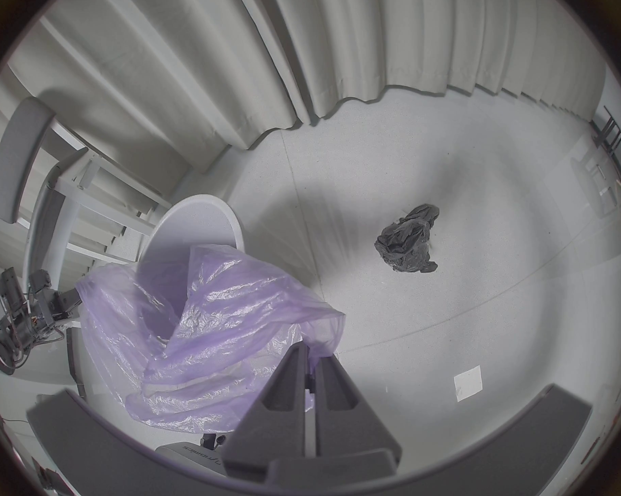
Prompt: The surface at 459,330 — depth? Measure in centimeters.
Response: Roughly 26.2 cm

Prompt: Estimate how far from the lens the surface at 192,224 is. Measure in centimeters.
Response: Roughly 24.6 cm

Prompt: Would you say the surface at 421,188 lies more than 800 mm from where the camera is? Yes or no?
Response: No

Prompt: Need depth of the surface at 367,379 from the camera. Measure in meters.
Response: Roughly 0.281 m

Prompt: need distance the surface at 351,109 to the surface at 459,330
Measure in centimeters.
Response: Roughly 73.2 cm

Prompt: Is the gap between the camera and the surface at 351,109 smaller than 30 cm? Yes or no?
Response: No

